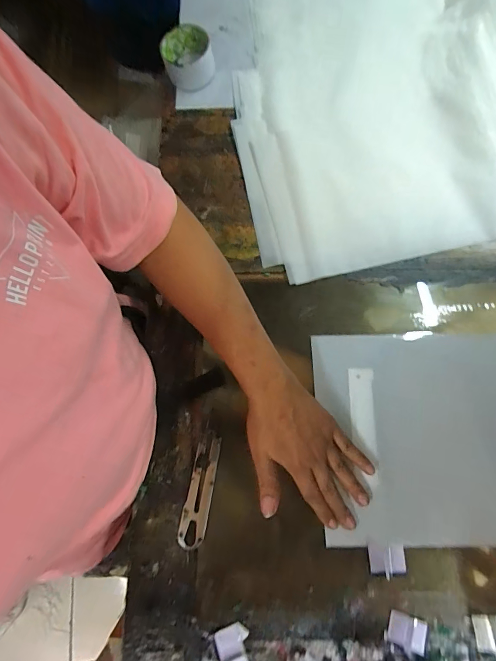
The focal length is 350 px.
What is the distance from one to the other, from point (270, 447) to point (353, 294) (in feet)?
0.819

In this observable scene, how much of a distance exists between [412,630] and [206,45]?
2.707ft

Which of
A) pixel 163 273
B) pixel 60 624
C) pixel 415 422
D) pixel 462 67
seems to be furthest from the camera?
pixel 60 624

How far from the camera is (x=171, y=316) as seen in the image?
1.659 ft

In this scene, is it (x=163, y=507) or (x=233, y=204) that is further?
(x=233, y=204)

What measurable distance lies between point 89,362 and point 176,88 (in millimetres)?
523

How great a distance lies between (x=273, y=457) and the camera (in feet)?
1.262

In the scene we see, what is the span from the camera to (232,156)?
22.31 inches

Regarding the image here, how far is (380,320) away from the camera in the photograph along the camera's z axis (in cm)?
49.8

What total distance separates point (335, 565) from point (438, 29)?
789 millimetres

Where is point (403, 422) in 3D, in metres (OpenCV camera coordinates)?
(0.205, 0.121, 0.459)

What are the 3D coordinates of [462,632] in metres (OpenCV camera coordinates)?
(0.233, 0.327, 0.378)

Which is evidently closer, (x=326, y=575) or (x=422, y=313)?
(x=326, y=575)

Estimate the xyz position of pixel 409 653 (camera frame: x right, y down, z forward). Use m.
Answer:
(0.171, 0.341, 0.369)

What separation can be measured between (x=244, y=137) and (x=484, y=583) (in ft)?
2.215

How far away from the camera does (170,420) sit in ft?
1.483

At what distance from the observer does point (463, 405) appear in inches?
17.65

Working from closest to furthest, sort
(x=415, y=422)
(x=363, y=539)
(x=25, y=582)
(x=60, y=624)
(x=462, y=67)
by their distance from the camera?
(x=25, y=582) → (x=363, y=539) → (x=415, y=422) → (x=462, y=67) → (x=60, y=624)

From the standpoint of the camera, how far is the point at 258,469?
0.386 m

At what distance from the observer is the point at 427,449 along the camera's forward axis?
0.452m

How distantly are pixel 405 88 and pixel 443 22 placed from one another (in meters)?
0.143

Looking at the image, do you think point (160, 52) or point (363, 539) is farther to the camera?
point (160, 52)

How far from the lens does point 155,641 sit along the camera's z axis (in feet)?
1.247
